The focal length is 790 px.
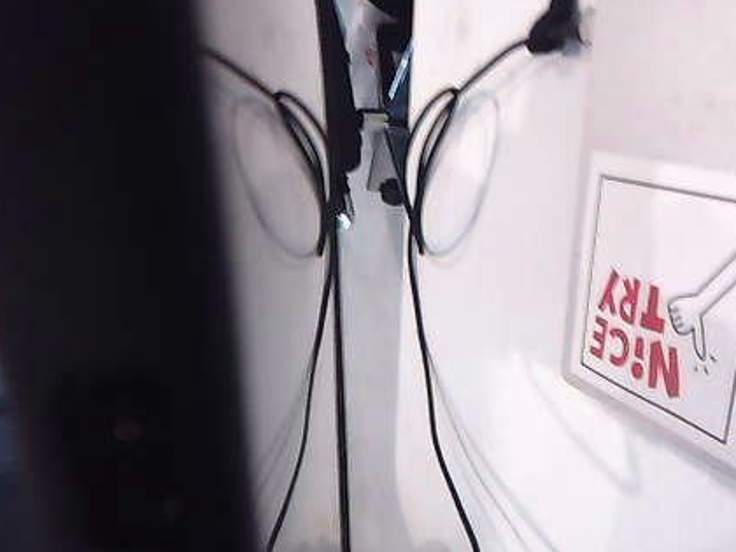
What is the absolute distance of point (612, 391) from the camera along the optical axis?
0.309 metres

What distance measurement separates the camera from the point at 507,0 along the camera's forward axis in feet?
1.306

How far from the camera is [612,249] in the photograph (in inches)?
11.98

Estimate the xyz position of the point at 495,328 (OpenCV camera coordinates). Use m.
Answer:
(0.067, 0.028, 0.418)

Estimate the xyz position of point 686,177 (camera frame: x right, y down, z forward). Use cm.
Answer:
(10.6, -3.3, 26.6)

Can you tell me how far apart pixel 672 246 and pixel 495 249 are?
14.6 centimetres

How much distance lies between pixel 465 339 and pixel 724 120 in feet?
0.731

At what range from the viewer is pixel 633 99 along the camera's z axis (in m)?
0.289

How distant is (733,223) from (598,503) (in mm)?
148

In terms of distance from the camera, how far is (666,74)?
0.273m

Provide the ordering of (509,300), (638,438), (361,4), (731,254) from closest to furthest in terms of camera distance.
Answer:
1. (731,254)
2. (638,438)
3. (509,300)
4. (361,4)

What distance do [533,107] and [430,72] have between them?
115mm

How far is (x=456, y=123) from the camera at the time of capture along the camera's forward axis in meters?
0.452

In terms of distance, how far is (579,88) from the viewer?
0.348 m

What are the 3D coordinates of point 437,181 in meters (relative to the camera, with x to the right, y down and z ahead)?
(0.041, -0.056, 0.476)

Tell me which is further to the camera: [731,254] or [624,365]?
[624,365]

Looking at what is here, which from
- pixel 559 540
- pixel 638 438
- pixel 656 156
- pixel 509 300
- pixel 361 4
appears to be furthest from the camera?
pixel 361 4

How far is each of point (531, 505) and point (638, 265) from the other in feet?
0.517

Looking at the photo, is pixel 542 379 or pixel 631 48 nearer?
pixel 631 48

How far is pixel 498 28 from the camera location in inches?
15.98

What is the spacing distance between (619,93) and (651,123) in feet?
0.071

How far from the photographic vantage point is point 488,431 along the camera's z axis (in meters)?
0.430

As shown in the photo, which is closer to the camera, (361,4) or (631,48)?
(631,48)
